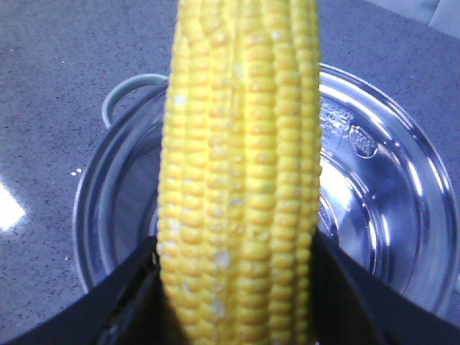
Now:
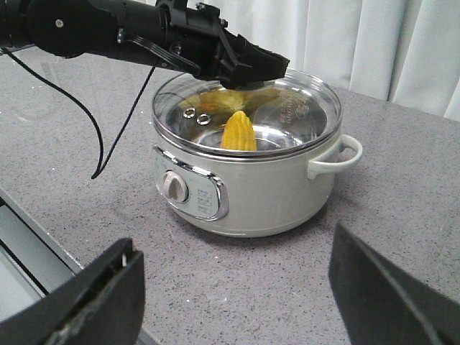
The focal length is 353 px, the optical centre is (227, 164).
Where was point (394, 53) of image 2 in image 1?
out of view
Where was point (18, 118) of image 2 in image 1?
out of view
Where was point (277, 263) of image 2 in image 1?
out of view
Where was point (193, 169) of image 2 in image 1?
out of view
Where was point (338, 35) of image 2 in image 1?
out of view
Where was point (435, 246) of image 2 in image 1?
out of view
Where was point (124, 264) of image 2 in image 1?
on the gripper
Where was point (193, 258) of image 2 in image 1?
out of view
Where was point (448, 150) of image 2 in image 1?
out of view
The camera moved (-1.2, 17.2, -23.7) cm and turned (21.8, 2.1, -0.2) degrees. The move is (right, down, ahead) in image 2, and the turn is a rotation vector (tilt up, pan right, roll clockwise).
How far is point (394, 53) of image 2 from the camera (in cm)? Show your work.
Same point in image 1: out of view, so can't triangulate
Depth by eye ~ 68.3 cm
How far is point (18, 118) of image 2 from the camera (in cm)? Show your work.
Same point in image 1: out of view, so can't triangulate
Depth by eye ~ 71.5 cm
